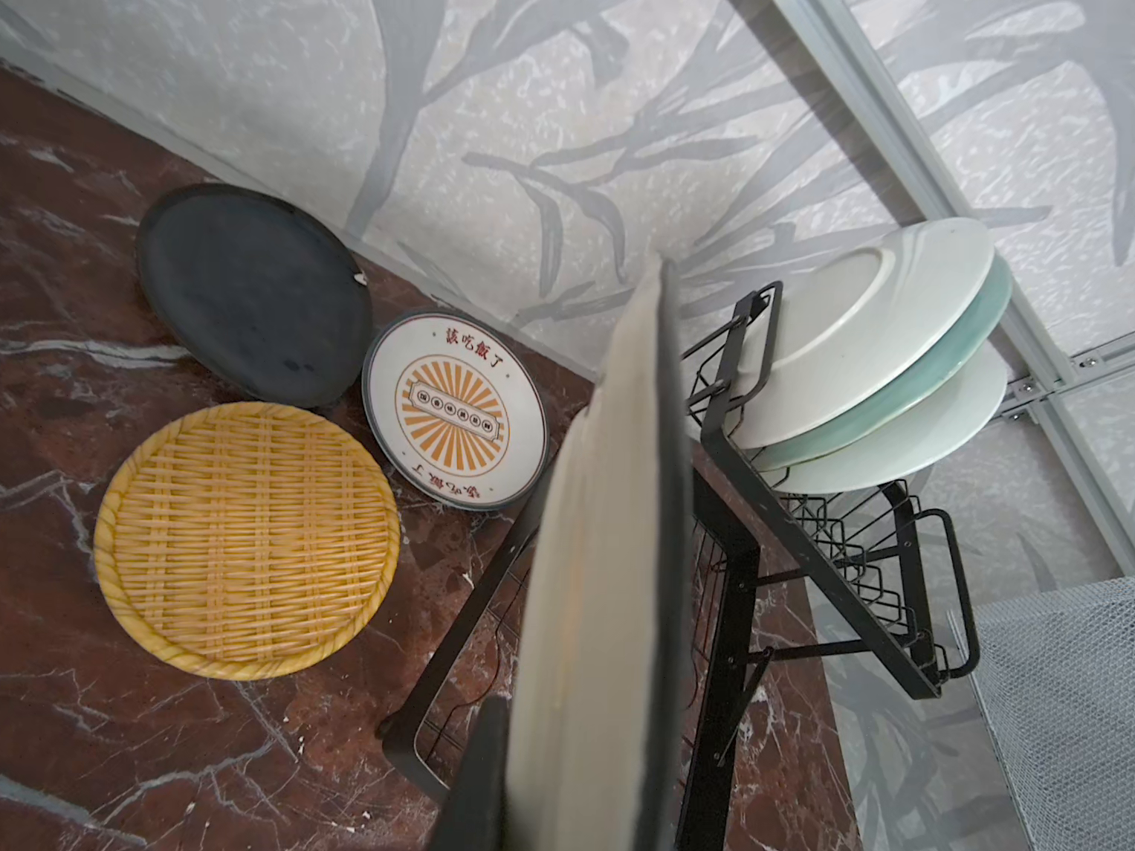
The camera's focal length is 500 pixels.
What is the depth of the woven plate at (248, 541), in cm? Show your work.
Physical span ≈ 17.5 cm
Edge pixels: (234, 680), (260, 403)
Span in the image = √((260 − 234)² + (680 − 403)²) = 278 px
Depth = focal length × physical span / span in the image = 500 × 17.5 / 278 = 31.5 cm
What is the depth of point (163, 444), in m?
0.321
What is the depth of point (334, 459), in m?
0.393
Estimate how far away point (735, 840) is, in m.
0.518
